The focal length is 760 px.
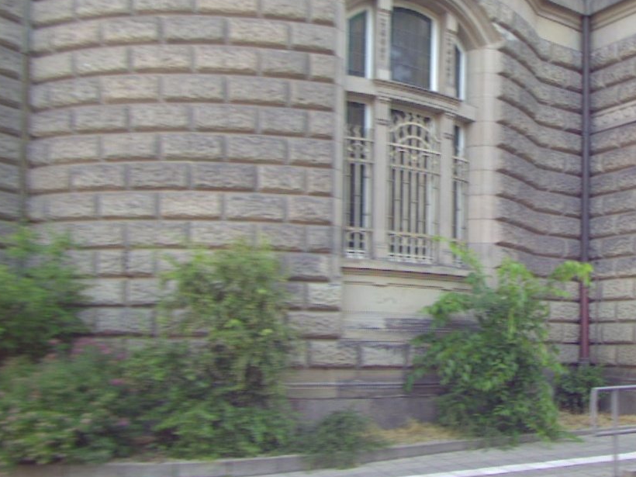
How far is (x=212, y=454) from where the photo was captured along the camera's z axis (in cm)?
769

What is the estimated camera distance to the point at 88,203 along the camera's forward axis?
9908 mm

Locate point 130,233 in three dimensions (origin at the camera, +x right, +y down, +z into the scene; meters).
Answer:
(-2.22, -0.04, 9.68)

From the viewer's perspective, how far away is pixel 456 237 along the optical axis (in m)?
11.0

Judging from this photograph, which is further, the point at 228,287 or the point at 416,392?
the point at 416,392

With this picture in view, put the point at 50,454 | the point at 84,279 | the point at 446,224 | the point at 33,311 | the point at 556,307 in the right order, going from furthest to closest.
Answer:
the point at 556,307, the point at 446,224, the point at 84,279, the point at 33,311, the point at 50,454

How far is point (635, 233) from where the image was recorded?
38.0 ft

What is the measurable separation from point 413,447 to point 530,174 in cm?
533

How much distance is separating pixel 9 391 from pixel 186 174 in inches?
131

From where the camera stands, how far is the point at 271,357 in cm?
803

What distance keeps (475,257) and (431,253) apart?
0.71 meters

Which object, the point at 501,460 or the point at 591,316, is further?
the point at 591,316

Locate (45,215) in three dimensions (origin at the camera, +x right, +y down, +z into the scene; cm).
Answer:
(-338, -25, 1025)

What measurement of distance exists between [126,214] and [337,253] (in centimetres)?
259

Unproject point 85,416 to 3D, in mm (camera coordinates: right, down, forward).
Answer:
(-2170, 1629, 7433)

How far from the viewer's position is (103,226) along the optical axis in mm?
9755

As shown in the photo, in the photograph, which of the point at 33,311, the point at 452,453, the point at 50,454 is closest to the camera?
the point at 50,454

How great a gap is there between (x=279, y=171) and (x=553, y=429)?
183 inches

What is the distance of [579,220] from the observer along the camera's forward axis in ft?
41.0

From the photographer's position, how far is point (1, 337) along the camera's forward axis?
27.8 ft

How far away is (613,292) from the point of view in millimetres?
11907

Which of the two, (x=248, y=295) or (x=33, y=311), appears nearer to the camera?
(x=248, y=295)

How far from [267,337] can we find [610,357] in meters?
6.42
